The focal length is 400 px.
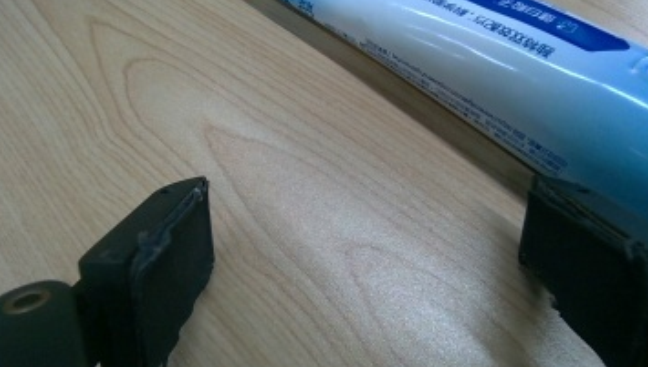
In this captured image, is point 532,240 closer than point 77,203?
Yes

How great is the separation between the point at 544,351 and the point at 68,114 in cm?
15.2

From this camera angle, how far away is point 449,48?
0.105 metres

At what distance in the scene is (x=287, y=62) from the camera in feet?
0.444

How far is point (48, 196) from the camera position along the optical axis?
11.5 centimetres

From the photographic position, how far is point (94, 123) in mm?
126

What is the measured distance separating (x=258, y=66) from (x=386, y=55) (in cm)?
4.4

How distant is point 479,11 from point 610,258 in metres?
0.072

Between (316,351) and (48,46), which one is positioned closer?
(316,351)

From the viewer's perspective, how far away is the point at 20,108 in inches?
5.13

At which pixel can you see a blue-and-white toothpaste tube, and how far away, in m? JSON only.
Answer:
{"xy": [510, 66], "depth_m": 0.097}

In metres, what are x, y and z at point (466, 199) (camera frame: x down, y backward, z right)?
(0.005, -0.110, 0.040)

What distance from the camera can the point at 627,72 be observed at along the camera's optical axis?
0.087 meters

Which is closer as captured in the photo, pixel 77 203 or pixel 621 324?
pixel 621 324

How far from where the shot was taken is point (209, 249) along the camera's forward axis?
0.095 metres

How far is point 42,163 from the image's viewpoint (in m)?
0.120

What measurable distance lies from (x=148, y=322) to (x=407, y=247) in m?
0.064

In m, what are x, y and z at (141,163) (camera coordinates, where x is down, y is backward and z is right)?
(-0.006, -0.119, -0.054)
